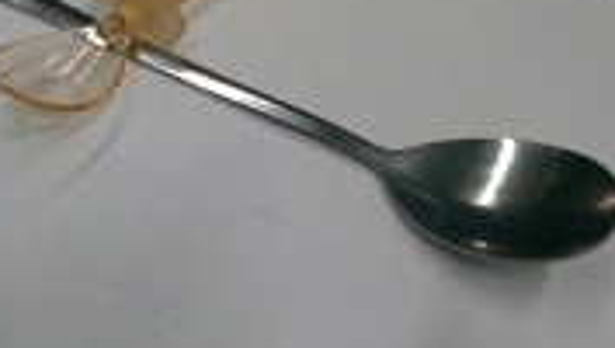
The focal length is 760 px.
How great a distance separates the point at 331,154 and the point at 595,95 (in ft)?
0.271

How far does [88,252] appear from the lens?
0.154 m

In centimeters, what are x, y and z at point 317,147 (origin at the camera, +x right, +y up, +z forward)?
(0.2, 0.6, 18.5)

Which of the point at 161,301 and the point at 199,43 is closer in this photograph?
the point at 161,301

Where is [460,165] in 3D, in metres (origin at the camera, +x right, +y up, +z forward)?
(0.034, 0.002, 0.175)

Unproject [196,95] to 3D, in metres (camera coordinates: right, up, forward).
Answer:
(-0.028, 0.020, 0.189)

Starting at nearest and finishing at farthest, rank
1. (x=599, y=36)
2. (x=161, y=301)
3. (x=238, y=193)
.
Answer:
1. (x=161, y=301)
2. (x=238, y=193)
3. (x=599, y=36)

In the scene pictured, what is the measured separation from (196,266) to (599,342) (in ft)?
0.282

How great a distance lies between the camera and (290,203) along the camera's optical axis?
0.172 m

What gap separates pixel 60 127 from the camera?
0.574 ft

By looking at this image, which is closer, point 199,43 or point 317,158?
point 317,158

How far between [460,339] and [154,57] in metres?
0.102

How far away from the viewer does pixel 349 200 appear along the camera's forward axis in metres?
0.175

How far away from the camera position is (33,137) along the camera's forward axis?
0.171m

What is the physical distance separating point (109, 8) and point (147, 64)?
0.078 ft

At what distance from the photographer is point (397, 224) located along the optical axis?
173mm

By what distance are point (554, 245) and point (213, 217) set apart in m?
0.072

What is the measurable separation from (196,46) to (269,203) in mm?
55

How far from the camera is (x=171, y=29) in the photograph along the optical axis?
0.199m

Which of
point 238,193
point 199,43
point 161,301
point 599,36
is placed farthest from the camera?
point 599,36

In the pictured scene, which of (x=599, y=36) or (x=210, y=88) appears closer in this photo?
(x=210, y=88)

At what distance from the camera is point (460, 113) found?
20.2 cm

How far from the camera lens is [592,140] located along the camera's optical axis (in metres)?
0.204
